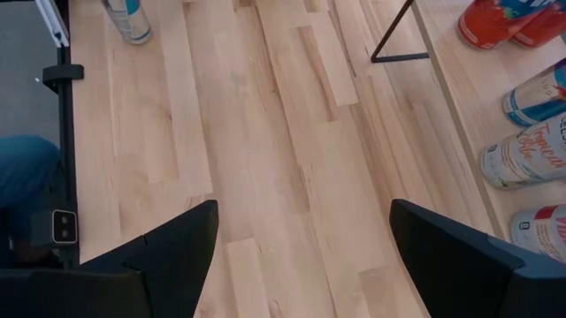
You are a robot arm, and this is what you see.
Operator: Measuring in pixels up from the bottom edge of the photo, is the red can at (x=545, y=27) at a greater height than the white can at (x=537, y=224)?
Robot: Yes
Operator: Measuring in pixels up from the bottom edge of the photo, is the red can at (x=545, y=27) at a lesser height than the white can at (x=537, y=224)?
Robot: No
